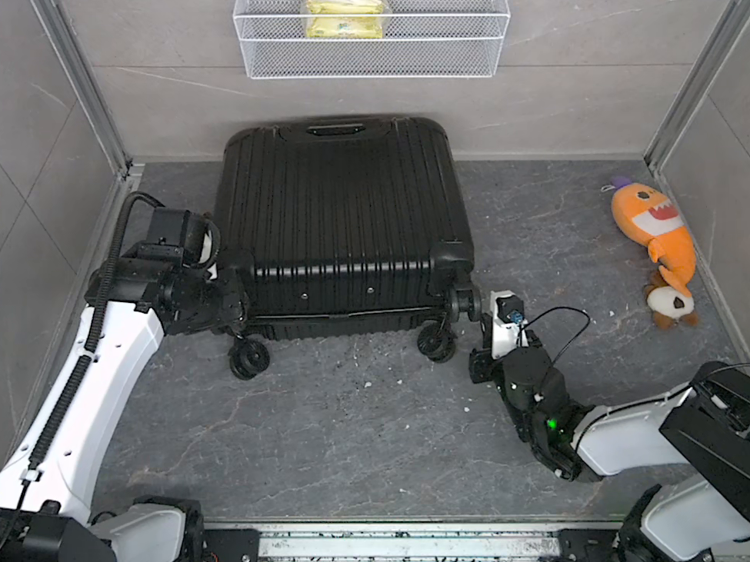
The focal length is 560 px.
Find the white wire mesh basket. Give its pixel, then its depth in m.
(318, 25), 0.882 m
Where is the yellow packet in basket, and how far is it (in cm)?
(335, 9), 89.5 cm
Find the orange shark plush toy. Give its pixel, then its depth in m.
(647, 216), 1.031 m
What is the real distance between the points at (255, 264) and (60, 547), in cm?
44.3
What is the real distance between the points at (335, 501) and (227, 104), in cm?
76.1
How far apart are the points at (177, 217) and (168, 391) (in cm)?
42.7
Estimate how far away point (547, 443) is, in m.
0.69
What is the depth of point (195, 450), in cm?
84.8
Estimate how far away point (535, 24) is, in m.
1.01
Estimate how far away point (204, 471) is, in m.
0.83
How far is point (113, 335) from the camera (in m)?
0.49
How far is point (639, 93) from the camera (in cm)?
114.6
